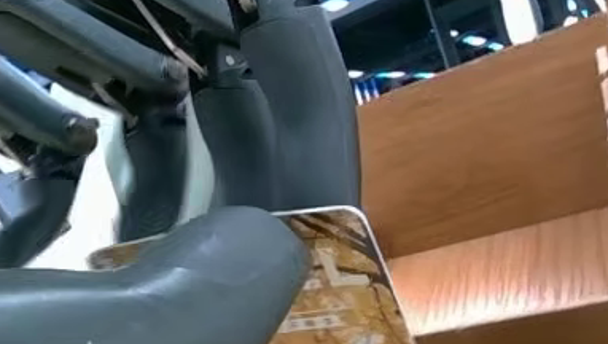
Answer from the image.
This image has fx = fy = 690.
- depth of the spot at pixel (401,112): 0.265 m.
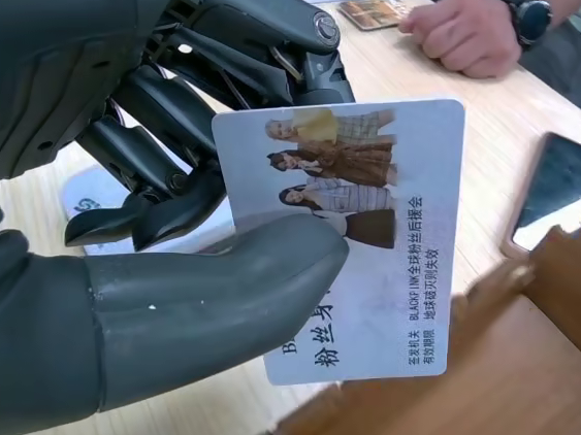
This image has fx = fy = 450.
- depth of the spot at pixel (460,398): 0.173 m.
